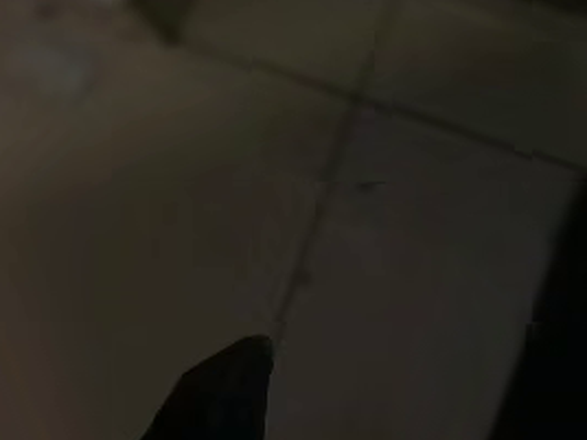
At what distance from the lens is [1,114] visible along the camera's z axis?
0.841m

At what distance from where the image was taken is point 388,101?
71.2cm

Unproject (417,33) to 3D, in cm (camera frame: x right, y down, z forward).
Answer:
(10.1, -15.0, 71.4)

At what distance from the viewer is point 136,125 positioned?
78.8 centimetres

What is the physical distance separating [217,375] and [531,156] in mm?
611

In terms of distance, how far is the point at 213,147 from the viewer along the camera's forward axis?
757mm

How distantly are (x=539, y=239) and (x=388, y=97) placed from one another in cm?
16.8

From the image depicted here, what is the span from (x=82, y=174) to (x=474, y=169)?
0.349m

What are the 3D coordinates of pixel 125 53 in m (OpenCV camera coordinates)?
(-0.143, -0.144, 0.799)

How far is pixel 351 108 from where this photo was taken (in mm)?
720

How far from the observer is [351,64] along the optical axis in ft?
2.384

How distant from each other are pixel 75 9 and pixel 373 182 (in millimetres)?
324

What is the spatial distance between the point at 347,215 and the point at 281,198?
0.058 m

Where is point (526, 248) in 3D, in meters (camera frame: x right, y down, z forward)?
(0.180, 0.022, 0.660)

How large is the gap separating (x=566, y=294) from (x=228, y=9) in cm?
37.0

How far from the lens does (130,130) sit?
0.791 metres

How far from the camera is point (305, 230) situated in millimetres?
714

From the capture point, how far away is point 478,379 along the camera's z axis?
65.0 centimetres
